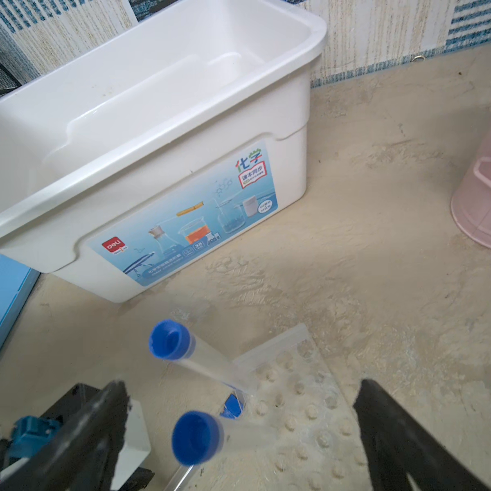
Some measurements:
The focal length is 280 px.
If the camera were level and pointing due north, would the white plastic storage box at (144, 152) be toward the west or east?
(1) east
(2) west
2

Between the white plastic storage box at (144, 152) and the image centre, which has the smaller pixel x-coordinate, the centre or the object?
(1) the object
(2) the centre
1

